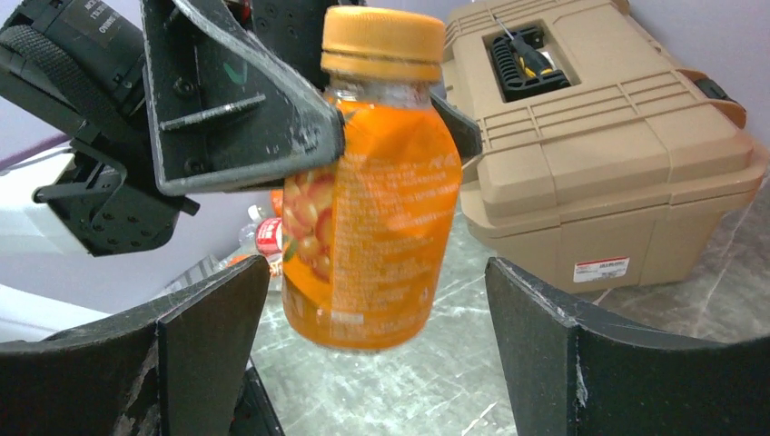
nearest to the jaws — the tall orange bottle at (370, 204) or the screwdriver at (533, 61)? The tall orange bottle
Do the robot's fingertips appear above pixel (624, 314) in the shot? Yes
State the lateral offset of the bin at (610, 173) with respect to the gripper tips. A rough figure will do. 18cm right
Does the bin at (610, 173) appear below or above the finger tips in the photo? Above
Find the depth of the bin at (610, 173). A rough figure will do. About 32cm
